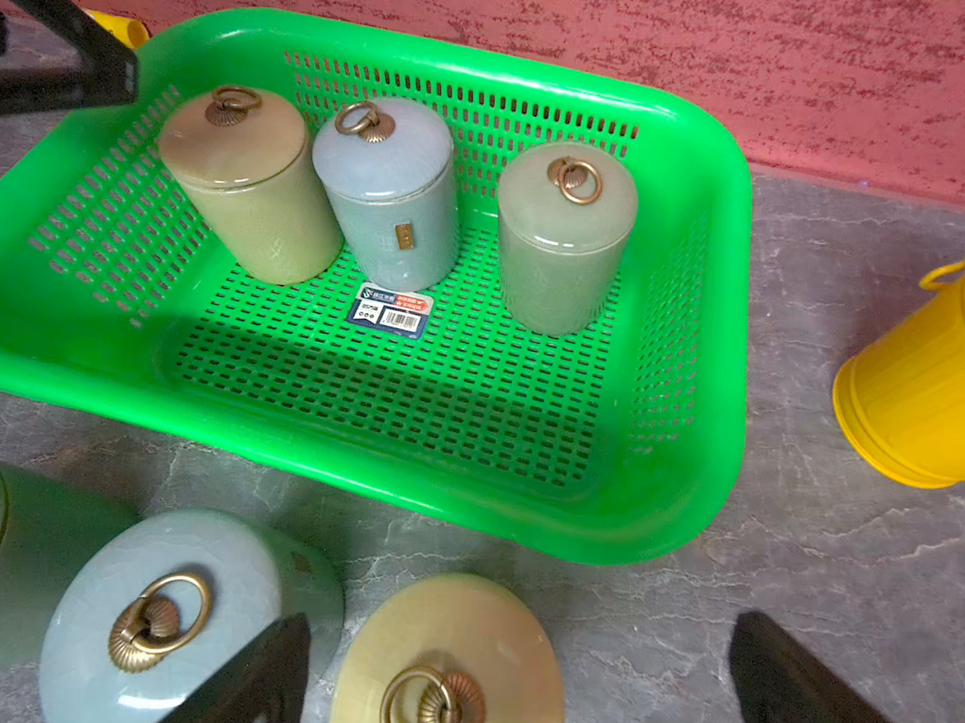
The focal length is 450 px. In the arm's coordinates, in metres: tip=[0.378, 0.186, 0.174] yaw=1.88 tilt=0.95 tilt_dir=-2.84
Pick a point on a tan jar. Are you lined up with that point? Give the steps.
Tan jar: at (504, 660)
Spot straight below the gripper: (511, 642)
Gap right in the image ≈ -0.002 m
Gap up in the image ≈ -0.006 m
Image right, in the arm's axes = (cos(yaw), sin(yaw)) = (cos(1.88), sin(1.88)) = (-0.304, 0.953)
Image up, in the arm's axes = (-sin(yaw), cos(yaw)) = (-0.953, -0.304)
Move = gap right * image right + gap up * image up = -0.002 * (-0.304, 0.953) + (-0.006) * (-0.953, -0.304) = (0.006, 0.000) m
Target = tip + move = (0.378, 0.186) + (0.006, 0.000) = (0.384, 0.186) m
Distance to move = sqrt(0.006^2 + 0.000^2) = 0.006 m
Lined up (within 0.02 m)? 0.006 < 0.02, so yes
